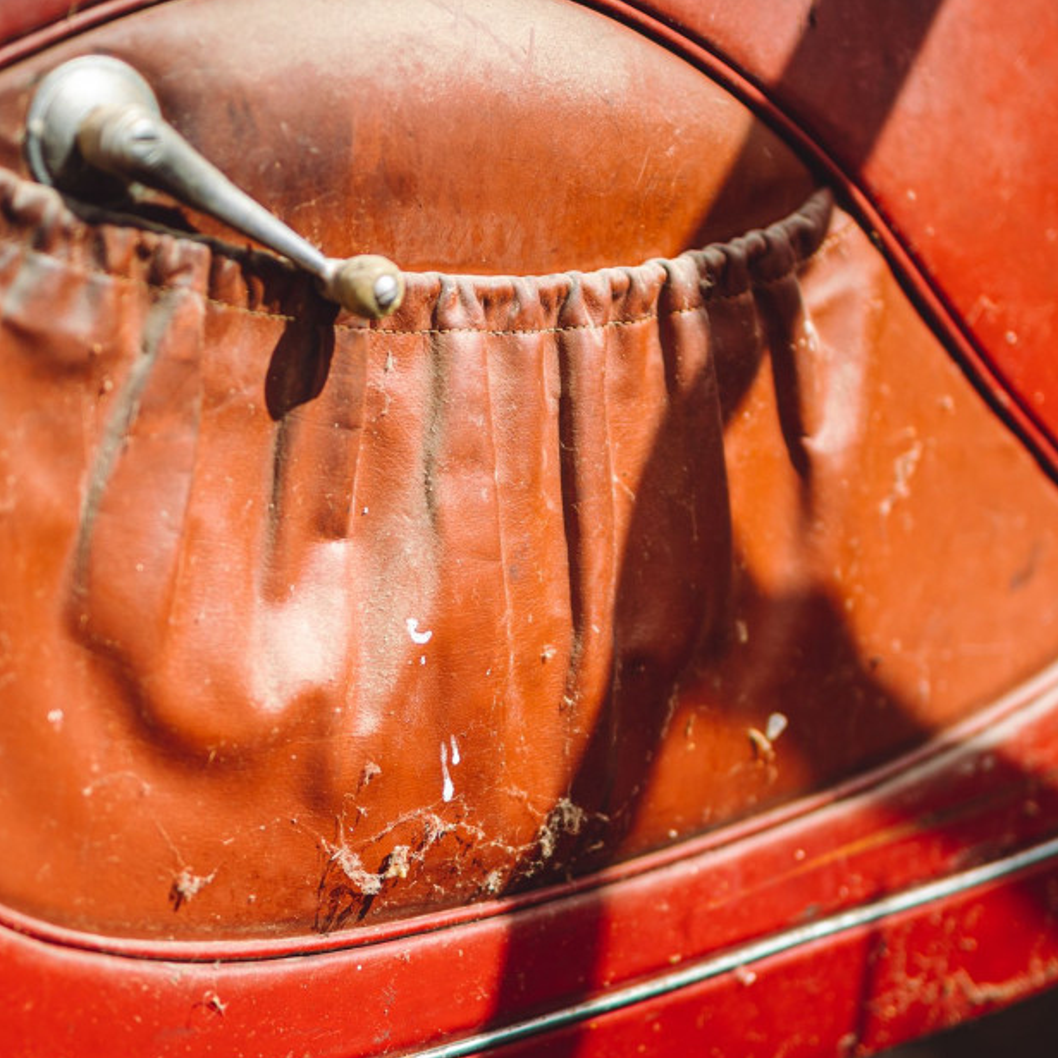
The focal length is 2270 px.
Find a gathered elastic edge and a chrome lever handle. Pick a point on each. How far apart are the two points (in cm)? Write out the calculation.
Gathered elastic edge: at (420, 298), depth ≈ 75.7 cm
Chrome lever handle: at (166, 160), depth ≈ 69.7 cm
Difference in the image plane ≈ 8.4 cm
Depth difference = 75.7 - 69.7 = 6.0 cm
Straight-line distance = √(difference in the image plane² + depth difference²) = √(8.4² + 6.0²) = 10.3 cm
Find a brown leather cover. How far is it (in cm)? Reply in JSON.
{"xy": [418, 485], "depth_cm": 76.8}
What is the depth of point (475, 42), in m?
0.75
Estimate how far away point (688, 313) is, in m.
0.80
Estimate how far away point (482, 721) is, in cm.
79.2
